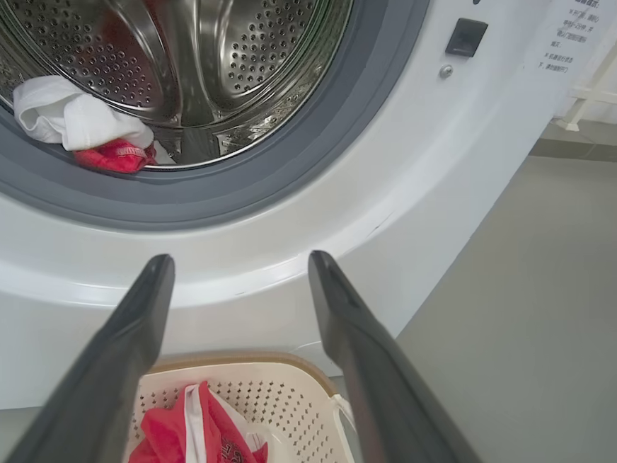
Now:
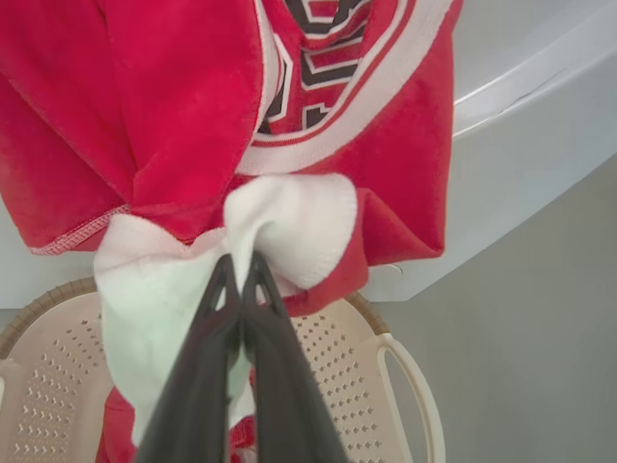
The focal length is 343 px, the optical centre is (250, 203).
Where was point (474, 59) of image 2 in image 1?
[374, 193]
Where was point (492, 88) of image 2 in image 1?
[390, 207]
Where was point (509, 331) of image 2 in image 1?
[504, 387]
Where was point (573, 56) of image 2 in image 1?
[429, 185]
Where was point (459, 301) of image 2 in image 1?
[453, 364]
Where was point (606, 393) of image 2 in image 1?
[609, 435]
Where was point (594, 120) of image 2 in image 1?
[467, 214]
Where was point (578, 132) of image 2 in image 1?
[460, 222]
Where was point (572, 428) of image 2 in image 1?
out of view
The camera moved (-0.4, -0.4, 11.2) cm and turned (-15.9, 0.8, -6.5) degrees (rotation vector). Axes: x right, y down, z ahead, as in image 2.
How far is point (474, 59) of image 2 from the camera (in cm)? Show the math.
Match in image 1: (374, 193)
Lens distortion: too large to triangulate
Depth by eye ≈ 16.0 cm
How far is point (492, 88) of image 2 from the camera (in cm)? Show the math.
Match in image 1: (390, 207)
Lens distortion: too large to triangulate
Depth by eye ≈ 16.5 cm
